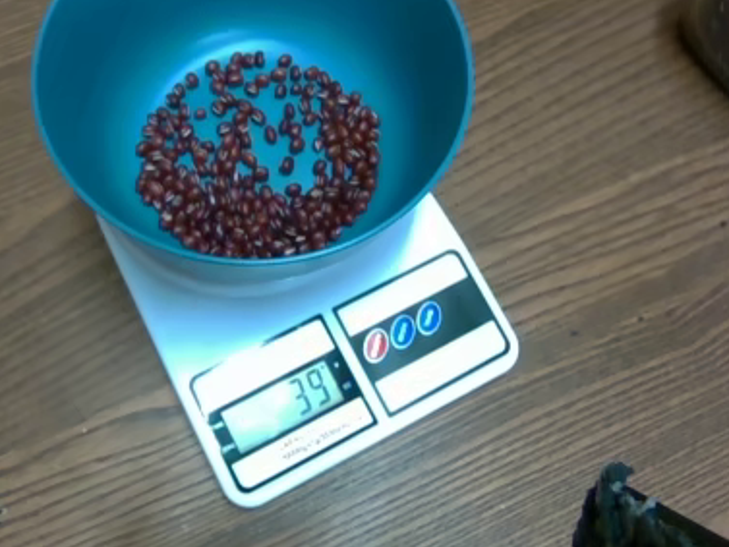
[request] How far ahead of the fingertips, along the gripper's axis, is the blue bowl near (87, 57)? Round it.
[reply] That'd be 8 inches.
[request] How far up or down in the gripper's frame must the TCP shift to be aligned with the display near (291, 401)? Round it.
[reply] The gripper should go 4 inches down.
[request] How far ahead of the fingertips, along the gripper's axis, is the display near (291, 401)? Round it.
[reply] That'd be 6 inches.
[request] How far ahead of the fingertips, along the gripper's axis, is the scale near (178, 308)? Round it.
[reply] That'd be 7 inches.
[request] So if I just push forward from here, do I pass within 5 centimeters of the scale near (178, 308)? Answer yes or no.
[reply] No.
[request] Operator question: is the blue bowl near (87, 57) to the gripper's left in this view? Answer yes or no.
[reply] Yes.
